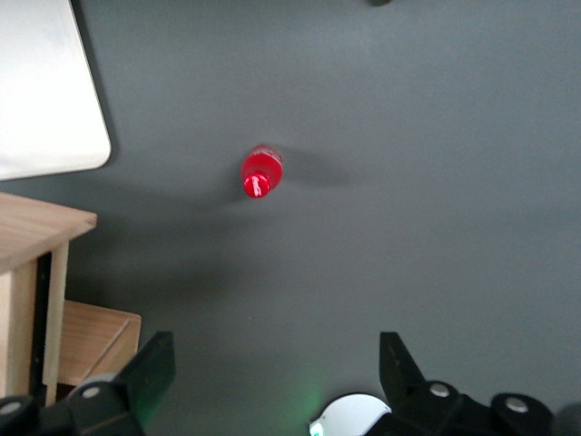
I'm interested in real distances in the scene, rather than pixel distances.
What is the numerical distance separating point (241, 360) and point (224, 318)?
0.097 metres

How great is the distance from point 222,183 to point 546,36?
530 mm

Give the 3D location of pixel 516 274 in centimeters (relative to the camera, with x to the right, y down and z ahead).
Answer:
(40.5, 10.3, 63.2)

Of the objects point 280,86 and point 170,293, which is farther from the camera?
point 170,293

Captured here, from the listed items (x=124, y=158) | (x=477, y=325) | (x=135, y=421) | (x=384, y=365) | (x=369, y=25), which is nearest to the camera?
(x=135, y=421)

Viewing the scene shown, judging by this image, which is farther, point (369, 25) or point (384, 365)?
point (369, 25)

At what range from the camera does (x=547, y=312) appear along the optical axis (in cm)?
66.1

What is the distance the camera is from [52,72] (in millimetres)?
496

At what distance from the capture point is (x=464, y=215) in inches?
23.31

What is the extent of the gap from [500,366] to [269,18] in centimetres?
76.2

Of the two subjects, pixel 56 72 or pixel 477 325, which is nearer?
pixel 56 72

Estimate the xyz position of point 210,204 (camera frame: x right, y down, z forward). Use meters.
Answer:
(-0.138, -0.022, 0.569)

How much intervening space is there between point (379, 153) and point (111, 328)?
51.7 cm

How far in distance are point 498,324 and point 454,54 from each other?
0.497 meters

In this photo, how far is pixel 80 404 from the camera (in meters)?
0.093

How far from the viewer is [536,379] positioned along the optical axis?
710 mm

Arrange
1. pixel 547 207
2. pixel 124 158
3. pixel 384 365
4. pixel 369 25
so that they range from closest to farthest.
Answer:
pixel 384 365
pixel 369 25
pixel 124 158
pixel 547 207

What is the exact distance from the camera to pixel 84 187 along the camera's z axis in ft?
1.809

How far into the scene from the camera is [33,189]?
0.549 metres

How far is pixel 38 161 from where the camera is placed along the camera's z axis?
53.4 centimetres

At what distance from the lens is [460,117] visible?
54.1 cm

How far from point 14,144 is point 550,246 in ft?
2.955

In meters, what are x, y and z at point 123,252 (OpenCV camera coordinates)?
(-0.289, 0.058, 0.588)
